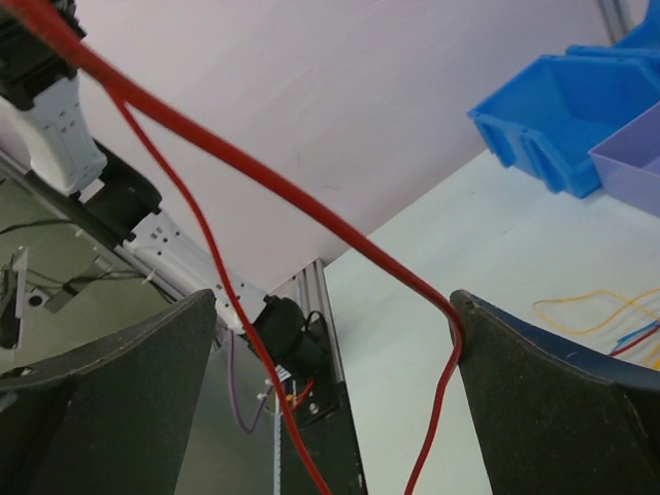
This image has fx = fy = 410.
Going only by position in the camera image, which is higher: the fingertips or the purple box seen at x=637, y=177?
The purple box seen at x=637, y=177 is higher in the camera image.
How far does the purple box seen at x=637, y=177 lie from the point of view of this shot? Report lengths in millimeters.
I'd say 423mm.
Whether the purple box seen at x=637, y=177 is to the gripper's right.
yes
